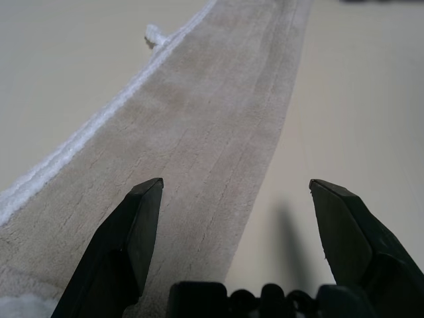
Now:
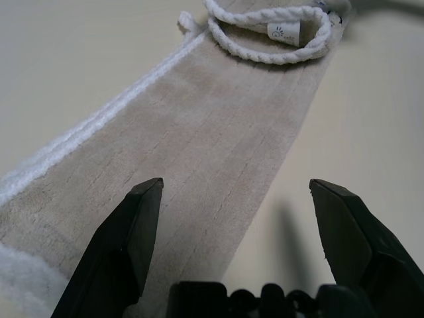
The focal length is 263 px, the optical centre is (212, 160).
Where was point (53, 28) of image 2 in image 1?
[10, 54]
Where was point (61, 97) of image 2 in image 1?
[22, 130]
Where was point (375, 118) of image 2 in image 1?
[354, 121]
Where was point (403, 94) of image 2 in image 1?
[378, 92]
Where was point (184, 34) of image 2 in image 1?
[151, 48]
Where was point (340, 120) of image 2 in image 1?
[318, 126]
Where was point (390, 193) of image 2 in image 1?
[376, 200]
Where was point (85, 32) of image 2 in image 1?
[44, 55]
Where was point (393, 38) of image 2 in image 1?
[362, 35]
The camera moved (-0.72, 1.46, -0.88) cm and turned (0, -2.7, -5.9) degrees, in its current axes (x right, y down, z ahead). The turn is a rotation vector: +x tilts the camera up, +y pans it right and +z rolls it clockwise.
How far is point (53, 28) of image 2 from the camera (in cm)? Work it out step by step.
In image 1: (10, 54)
Lens distortion: small
With the camera's turn undone = (10, 54) rotated by (0, 2.7, 5.9) degrees = (40, 39)
Disparity in x = 40 - 53 = -13 px
Pixels from centre = 40 - 212 = -172 px
Depth = (focal length * move right - pixels from centre * move ahead) / disparity = (263 * (-0.72) - (-172) * (-0.88)) / (-13) = (-189.36 - 151.36) / (-13) = -340.72 / (-13) = 26.2 cm
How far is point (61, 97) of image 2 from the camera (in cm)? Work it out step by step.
In image 1: (22, 130)
Lens distortion: small
With the camera's turn undone = (22, 130) rotated by (0, 2.7, 5.9) degrees = (44, 113)
Disparity in x = 44 - 61 = -17 px
Pixels from centre = 44 - 212 = -168 px
Depth = (focal length * move right - pixels from centre * move ahead) / disparity = (263 * (-0.72) - (-168) * (-0.88)) / (-17) = (-189.36 - 147.84) / (-17) = -337.2 / (-17) = 19.8 cm
